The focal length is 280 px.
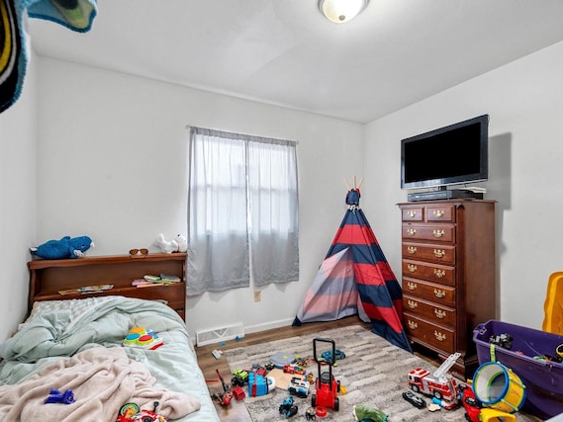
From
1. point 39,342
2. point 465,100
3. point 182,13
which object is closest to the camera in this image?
point 39,342

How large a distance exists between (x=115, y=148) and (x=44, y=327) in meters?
1.51

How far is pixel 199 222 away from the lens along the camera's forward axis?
2.73m

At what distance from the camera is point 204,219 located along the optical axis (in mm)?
2746

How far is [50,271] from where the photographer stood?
7.20 ft

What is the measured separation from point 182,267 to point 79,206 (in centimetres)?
98

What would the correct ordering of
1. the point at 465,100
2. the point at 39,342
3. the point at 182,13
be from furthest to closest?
the point at 465,100, the point at 182,13, the point at 39,342

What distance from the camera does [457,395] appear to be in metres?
1.85

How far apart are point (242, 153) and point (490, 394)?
9.02 ft

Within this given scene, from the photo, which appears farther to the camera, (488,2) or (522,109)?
(522,109)

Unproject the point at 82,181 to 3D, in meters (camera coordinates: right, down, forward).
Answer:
(-1.66, -0.25, 2.36)

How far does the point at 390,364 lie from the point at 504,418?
2.69 feet

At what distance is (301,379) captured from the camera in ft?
6.43

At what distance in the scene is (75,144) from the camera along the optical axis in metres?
2.35

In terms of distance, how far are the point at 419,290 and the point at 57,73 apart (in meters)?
3.56

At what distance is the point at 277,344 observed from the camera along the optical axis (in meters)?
2.67

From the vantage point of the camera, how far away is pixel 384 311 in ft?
9.03

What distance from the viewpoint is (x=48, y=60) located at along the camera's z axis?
2.27 metres

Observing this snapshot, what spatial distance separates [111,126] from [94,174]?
450 mm

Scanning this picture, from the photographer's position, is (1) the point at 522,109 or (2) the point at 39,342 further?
(1) the point at 522,109

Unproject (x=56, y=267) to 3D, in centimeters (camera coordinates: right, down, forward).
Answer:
(-176, 44, 221)

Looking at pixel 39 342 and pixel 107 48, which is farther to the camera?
pixel 107 48

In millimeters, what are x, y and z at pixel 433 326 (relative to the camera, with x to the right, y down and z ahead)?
(1293, 980, 2308)
